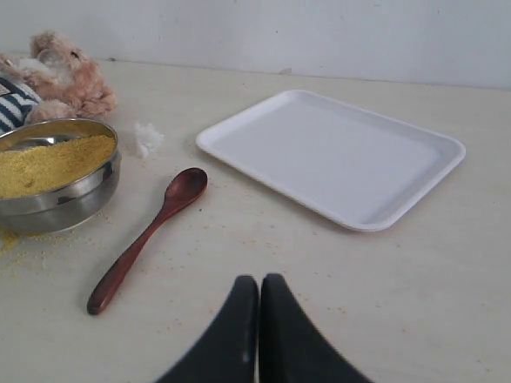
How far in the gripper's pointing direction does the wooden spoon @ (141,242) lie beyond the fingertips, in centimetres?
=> 23.5 cm
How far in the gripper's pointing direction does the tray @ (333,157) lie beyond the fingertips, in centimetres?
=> 36.1 cm
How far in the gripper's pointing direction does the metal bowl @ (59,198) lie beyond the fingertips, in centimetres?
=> 23.2 cm
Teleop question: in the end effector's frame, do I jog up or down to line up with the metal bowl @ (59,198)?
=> Down
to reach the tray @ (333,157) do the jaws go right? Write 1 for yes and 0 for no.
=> 1
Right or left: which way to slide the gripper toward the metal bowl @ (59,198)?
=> Left
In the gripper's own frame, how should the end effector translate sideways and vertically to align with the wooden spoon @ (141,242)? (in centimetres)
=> Left 10.2 cm, then down 10.1 cm
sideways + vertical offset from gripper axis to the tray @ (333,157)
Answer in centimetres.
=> Right 8.5 cm, then down 6.1 cm
